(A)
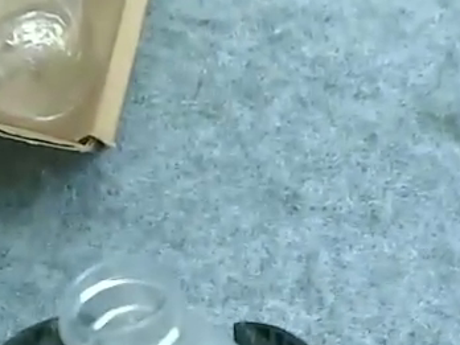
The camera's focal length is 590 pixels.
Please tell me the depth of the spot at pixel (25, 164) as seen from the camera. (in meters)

0.189

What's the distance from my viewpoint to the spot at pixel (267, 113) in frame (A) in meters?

0.204

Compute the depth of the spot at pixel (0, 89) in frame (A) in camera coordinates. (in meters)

0.186

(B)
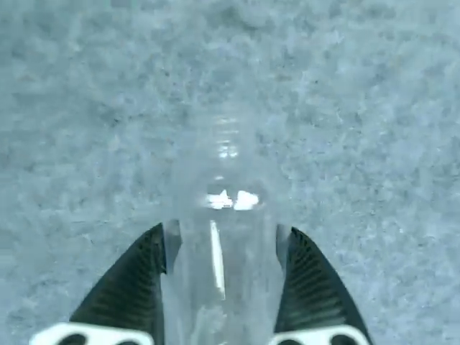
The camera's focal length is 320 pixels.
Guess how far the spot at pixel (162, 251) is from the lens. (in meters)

0.111

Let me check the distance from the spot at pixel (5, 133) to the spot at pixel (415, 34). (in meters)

0.168

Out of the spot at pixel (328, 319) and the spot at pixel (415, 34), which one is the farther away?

spot at pixel (415, 34)

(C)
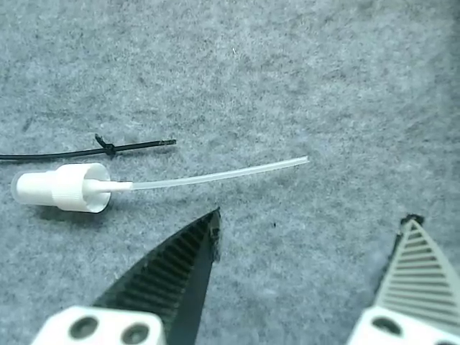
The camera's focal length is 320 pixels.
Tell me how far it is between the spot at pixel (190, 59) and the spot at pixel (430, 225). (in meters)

0.137

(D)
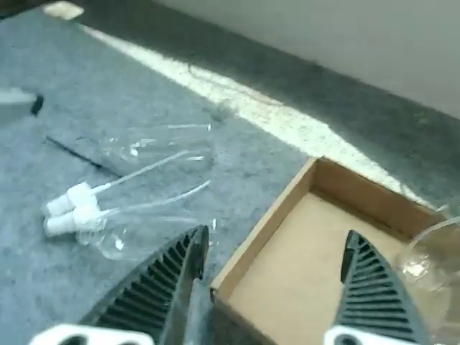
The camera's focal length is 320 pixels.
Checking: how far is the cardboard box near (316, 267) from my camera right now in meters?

0.261

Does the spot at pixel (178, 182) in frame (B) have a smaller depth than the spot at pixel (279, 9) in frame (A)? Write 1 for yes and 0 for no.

1

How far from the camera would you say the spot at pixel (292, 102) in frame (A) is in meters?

0.206

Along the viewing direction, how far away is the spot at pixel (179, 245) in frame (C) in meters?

0.112

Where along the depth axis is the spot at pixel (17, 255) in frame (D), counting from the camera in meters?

0.264

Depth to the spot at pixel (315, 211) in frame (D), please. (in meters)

0.294

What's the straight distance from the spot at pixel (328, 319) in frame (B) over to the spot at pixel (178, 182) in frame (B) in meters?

0.080

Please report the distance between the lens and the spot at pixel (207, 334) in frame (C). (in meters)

0.142

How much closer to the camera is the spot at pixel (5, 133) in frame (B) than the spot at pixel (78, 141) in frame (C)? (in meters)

0.038

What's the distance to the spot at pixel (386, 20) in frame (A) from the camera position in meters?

0.213

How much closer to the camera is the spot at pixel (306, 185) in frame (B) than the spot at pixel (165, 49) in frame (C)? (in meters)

0.028

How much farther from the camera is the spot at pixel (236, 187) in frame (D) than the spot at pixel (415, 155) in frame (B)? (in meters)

0.172

